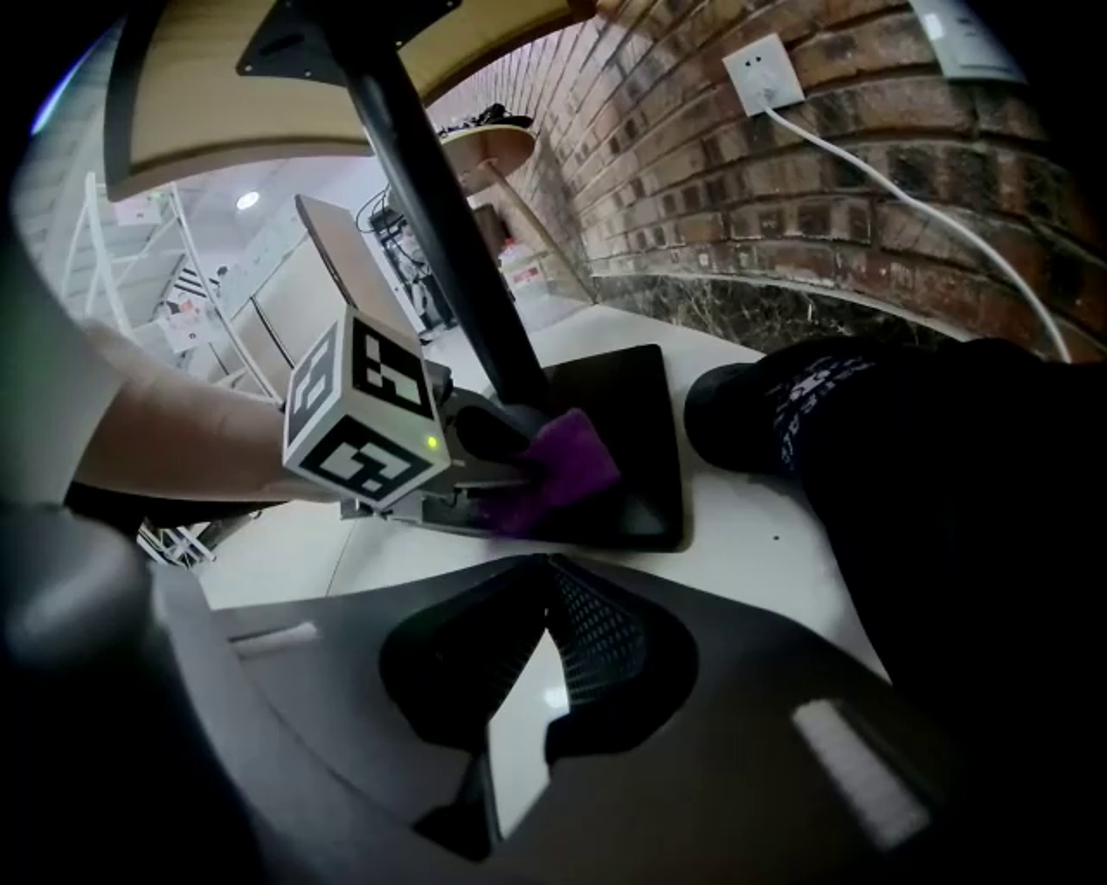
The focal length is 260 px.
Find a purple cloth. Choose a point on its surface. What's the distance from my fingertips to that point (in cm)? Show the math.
Where the fingertips would meet: pixel (536, 557), depth ~ 10.7 cm
Purple cloth: pixel (571, 458), depth ~ 22.6 cm
Forward = object depth - fingertip depth = 22.6 - 10.7 = 11.9 cm
Right of the fingertips ~ 2.4 cm
Down from the fingertips ~ -3.2 cm
Straight-line distance = sqrt(forward**2 + right**2 + down**2) = sqrt(11.9**2 + 2.4**2 + (-3.2)**2) = 12.6 cm
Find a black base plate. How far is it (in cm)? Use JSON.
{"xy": [620, 388], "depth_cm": 36.7}
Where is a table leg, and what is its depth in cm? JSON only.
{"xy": [509, 194], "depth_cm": 78.6}
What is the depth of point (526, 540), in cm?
25.5
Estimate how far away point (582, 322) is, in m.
0.878
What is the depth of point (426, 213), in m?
0.220
